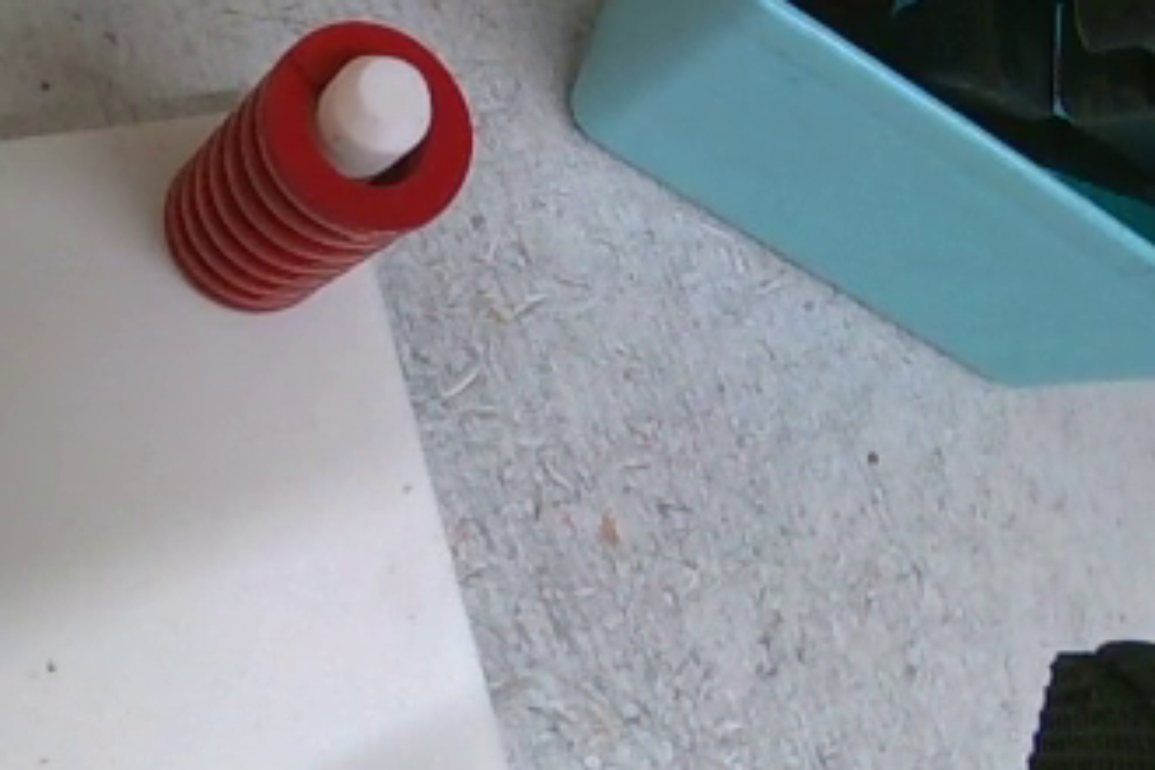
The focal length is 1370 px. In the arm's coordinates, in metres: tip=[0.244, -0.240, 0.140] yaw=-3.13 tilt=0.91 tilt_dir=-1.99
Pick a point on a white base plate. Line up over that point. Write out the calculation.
White base plate: at (145, 502)
Going straight down, the gripper lands at: (127, 734)
Error right in the image ≈ 0.000 m
Error up in the image ≈ 0.034 m
Image right, in the arm's axes = (cos(yaw), sin(yaw)) = (cos(-3.13), sin(-3.13)) = (-1.000, -0.012)
Image up, in the arm's axes = (-sin(yaw), cos(yaw)) = (0.012, -1.000)
Move = error right × image right + error up × image up = 0.000 × (-1.000, -0.012) + 0.034 × (0.012, -1.000) = (0.000, -0.034) m
Target = tip + move = (0.244, -0.240) + (0.000, -0.034) = (0.244, -0.274) m
Length of the move = √(0.000² + (-0.034)²) = 0.034 m
Lined up to begin with (within 0.02 m)? 0.034 ≥ 0.02, so no
